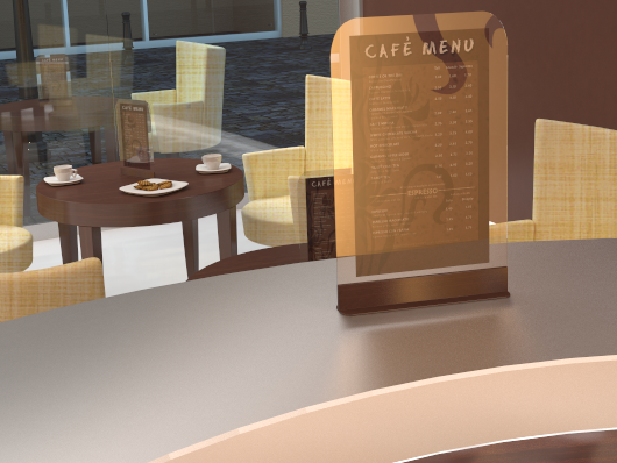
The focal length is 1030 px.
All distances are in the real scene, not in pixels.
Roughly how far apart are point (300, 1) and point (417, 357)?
5400 mm

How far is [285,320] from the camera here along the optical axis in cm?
146

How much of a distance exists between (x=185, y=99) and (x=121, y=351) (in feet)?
16.4

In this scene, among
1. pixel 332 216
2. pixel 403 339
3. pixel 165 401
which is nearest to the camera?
pixel 165 401

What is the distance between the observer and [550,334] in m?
1.37

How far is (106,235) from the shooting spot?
6.09m

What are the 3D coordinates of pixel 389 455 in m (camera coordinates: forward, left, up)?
(1.25, -0.10, -0.26)

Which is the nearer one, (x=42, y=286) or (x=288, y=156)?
(x=42, y=286)

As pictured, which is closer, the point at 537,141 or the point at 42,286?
the point at 42,286

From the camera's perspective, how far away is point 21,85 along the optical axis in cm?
578

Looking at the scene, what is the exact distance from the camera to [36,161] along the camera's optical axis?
592 cm

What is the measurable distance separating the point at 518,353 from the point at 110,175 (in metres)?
3.38

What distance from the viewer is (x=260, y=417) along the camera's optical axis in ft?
3.82

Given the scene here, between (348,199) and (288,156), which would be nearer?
(348,199)

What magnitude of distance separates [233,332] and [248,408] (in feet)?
0.80

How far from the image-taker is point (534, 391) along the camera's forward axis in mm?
1291

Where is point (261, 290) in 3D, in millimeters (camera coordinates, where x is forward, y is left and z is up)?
(1586, 72, -89)

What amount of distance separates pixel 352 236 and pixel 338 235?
0.07ft

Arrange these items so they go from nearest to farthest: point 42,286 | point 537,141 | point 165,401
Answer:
point 165,401 < point 42,286 < point 537,141

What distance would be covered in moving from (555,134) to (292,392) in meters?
2.44

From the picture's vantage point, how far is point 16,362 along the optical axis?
1.34m

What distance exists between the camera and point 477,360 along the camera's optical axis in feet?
4.26

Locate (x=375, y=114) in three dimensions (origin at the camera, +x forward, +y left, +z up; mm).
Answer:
(1424, -93, 162)
